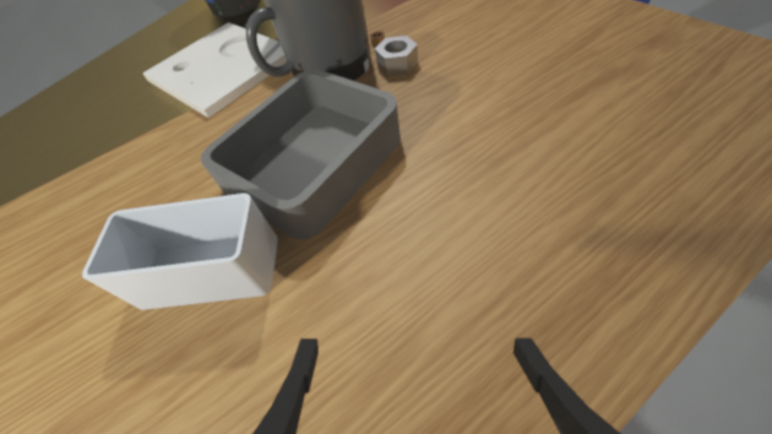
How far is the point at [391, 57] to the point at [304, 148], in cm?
13.3 cm

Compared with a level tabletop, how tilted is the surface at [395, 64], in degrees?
90 degrees

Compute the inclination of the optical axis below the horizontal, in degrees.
54 degrees

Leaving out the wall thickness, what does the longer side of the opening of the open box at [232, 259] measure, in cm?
9.5 cm

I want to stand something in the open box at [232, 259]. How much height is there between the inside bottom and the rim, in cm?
4.7 cm

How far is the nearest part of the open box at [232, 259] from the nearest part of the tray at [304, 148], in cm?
0.5 cm

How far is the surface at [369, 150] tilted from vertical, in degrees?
0 degrees

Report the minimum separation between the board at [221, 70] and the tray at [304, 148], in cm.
8.7 cm

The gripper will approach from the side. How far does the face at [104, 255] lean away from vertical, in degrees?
0 degrees

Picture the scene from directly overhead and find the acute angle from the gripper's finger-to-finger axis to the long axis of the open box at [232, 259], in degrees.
3 degrees

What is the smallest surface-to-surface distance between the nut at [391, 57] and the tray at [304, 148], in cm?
6.5 cm

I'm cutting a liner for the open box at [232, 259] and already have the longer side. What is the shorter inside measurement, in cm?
4.6 cm

